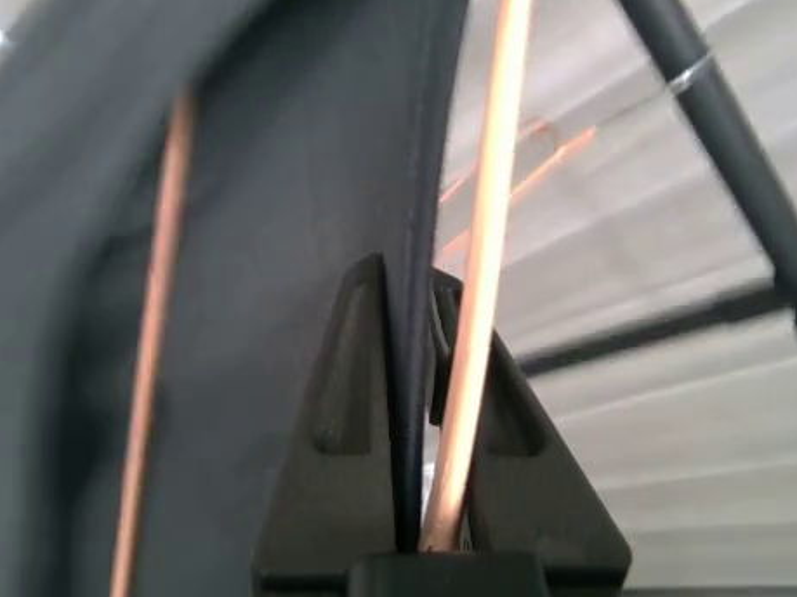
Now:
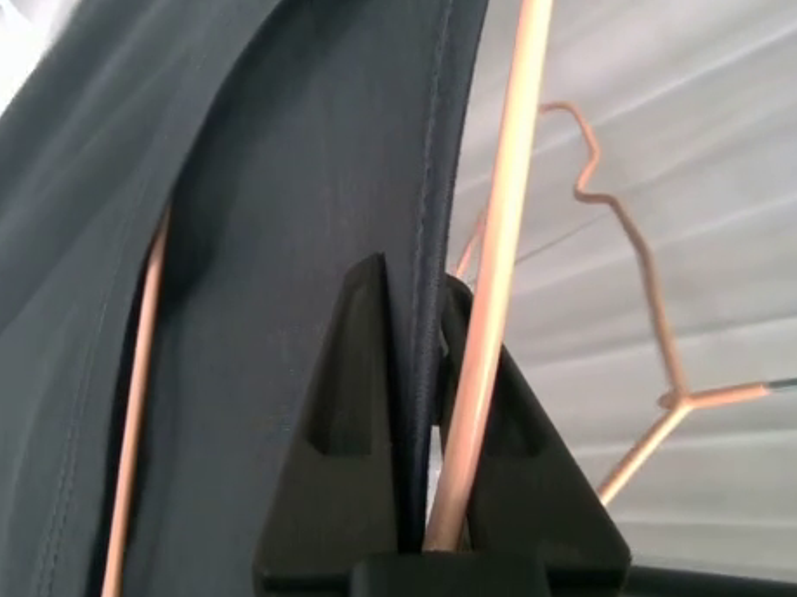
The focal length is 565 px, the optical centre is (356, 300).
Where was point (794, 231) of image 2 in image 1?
[695, 204]
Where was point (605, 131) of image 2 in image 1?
[551, 134]
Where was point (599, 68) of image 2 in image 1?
[543, 86]
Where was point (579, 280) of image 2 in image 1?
[539, 260]
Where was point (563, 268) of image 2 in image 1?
[526, 250]
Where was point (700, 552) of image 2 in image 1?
[661, 513]
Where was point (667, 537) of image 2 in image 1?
[632, 502]
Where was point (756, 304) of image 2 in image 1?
[676, 268]
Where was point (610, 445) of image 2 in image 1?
[576, 413]
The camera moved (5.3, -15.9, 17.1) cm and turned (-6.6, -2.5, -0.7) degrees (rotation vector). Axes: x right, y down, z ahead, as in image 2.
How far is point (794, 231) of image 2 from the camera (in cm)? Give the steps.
Same point in image 1: (695, 204)
Lens distortion: small
With the camera's turn undone = (695, 204) rotated by (6.6, 2.5, 0.7) degrees = (741, 136)
Shift in y = 136 - 231 = -95 px
Pixels from centre = 136 - 300 = -164 px
Depth = (focal length * move down - pixels from centre * move ahead) / shift = (565 * (-15.9) - (-164) * 17.1) / (-95) = (-8983.5 - (-2804.4)) / (-95) = -6179.1 / (-95) = 65.0 cm
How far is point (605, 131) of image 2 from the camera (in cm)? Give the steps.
Same point in image 1: (551, 134)
Lens distortion: small
With the camera's turn undone = (551, 134) rotated by (6.6, 2.5, 0.7) degrees = (591, 60)
Shift in y = 60 - 131 = -71 px
Pixels from centre = 60 - 300 = -240 px
Depth = (focal length * move down - pixels from centre * move ahead) / shift = (565 * (-15.9) - (-240) * 17.1) / (-71) = (-8983.5 - (-4104)) / (-71) = -4879.5 / (-71) = 68.7 cm
